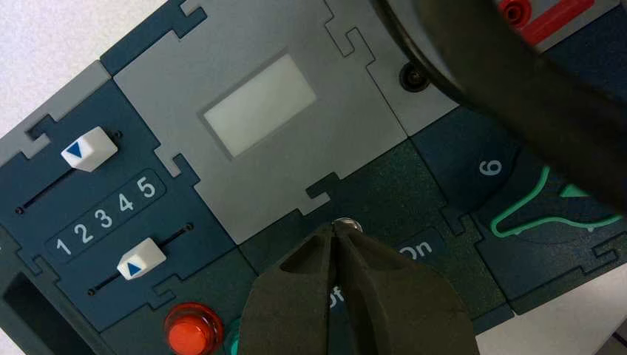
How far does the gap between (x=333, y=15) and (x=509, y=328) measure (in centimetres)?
18.8

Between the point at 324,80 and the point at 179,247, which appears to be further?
the point at 179,247

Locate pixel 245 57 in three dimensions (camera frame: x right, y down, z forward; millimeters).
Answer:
(-30, -55, 142)

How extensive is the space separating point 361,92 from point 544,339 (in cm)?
17.1

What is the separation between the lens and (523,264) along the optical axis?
15.5 cm

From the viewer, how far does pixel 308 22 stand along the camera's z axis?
0.137 m

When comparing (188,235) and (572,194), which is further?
(188,235)

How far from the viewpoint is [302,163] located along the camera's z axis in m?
0.151

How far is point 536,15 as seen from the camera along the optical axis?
0.433 ft

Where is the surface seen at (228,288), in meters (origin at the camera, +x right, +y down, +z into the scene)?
(-0.044, 0.057, 0.168)

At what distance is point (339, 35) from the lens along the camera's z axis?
13.8cm

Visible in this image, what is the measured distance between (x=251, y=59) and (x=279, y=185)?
5.9 centimetres

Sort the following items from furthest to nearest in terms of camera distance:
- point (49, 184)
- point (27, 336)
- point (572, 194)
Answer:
1. point (27, 336)
2. point (49, 184)
3. point (572, 194)

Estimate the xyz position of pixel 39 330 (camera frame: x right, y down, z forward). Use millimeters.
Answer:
(-155, 86, 181)

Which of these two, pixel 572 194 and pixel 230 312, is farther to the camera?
pixel 230 312

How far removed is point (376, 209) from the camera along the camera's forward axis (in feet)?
0.505

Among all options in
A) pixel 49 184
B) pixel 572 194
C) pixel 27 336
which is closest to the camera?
pixel 572 194

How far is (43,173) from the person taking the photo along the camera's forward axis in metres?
0.159

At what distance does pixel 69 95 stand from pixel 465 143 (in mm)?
186

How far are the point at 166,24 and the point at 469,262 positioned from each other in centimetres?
18.0

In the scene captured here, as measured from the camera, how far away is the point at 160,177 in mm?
156

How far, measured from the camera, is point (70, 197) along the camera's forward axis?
16.1 cm

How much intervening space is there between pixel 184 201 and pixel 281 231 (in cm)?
5.0
